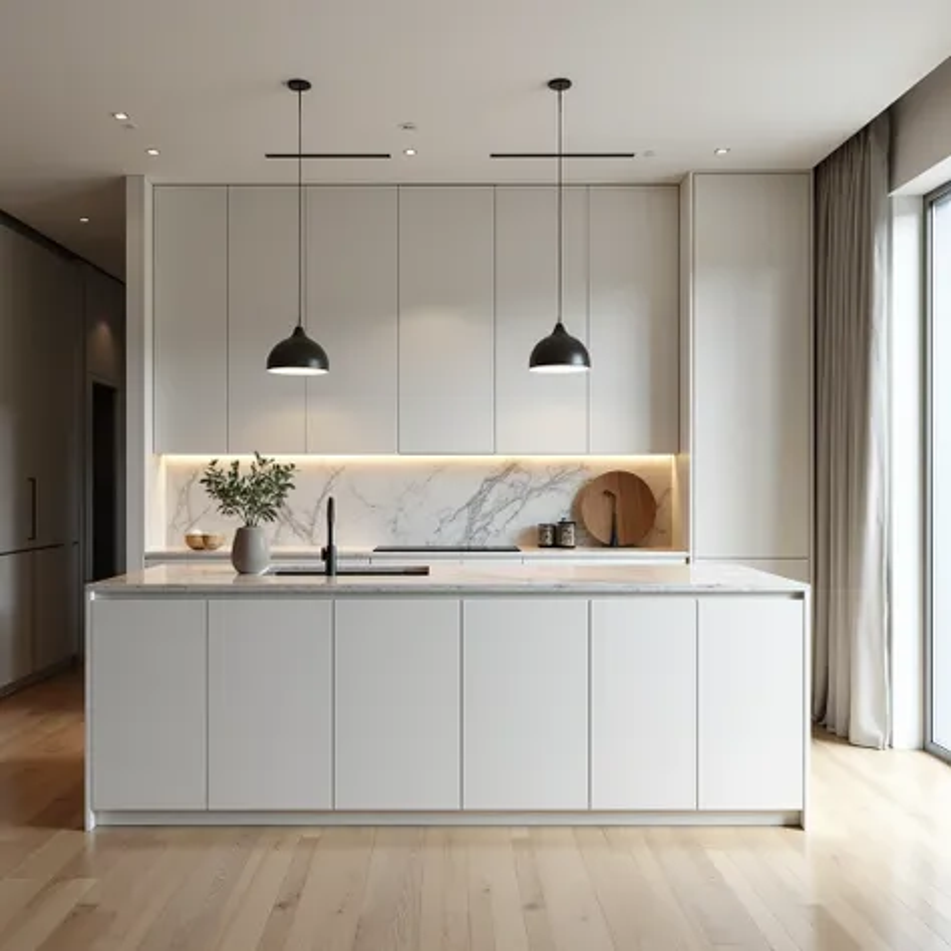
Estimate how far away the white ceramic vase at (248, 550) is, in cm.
432.4
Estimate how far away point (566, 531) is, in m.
6.262
